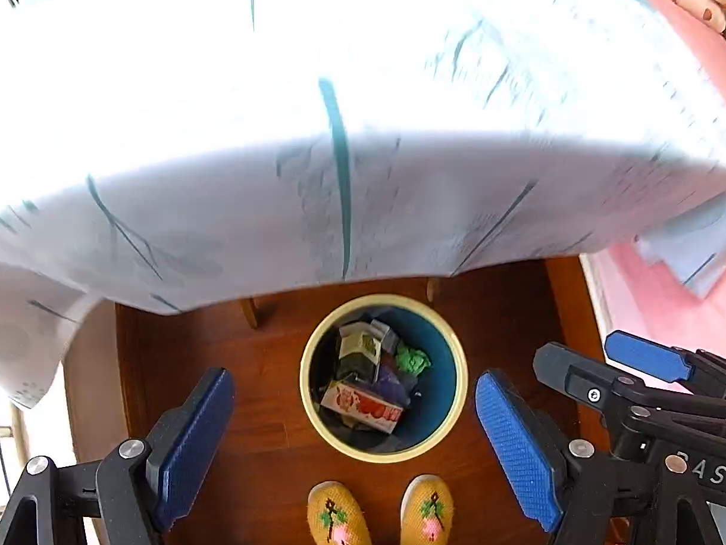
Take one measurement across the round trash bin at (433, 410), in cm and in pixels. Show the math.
Real span ≈ 24.0 cm
Edge pixels: (383, 294), (383, 463)
Span in pixels = 463 - 294 = 169 px
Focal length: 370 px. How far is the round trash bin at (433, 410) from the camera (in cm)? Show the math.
Distance from the camera = focal length × real span / span in pixels = 370 × 24.0 / 169 = 52.5 cm
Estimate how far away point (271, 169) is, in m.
0.119
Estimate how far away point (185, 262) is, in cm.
17.6
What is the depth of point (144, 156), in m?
0.108
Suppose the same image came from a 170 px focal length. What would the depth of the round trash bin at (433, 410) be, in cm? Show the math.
Distance from the camera = focal length × real span / span in pixels = 170 × 24.0 / 169 = 24.1 cm
